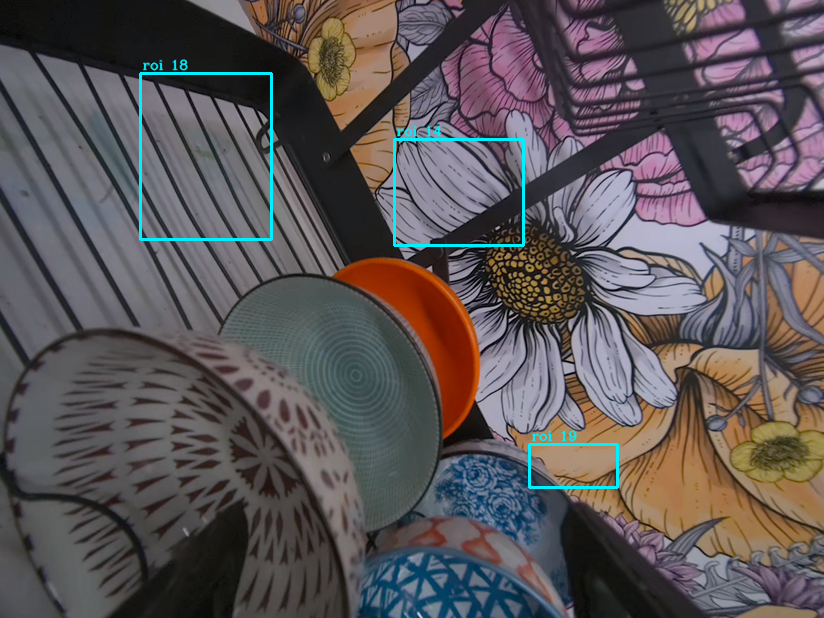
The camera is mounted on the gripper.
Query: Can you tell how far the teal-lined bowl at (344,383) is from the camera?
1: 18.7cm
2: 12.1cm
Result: 1: 18.7cm
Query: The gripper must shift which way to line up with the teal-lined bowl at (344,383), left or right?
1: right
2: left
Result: 2: left
